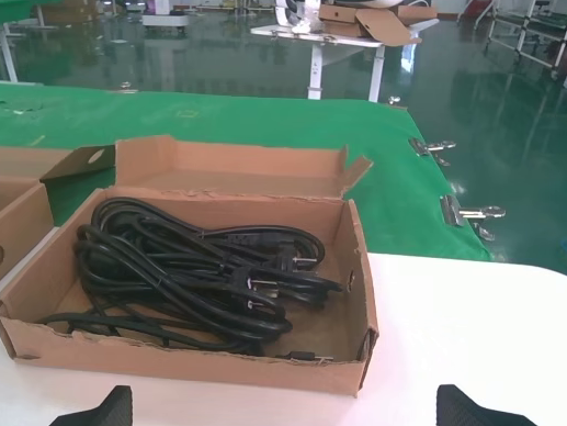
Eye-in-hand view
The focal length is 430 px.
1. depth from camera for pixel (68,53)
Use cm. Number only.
408.6
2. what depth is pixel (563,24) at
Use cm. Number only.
366.1
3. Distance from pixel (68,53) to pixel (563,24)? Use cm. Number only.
440.3
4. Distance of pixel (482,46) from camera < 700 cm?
yes
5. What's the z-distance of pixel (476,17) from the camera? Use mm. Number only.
5202
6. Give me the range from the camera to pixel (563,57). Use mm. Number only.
3786
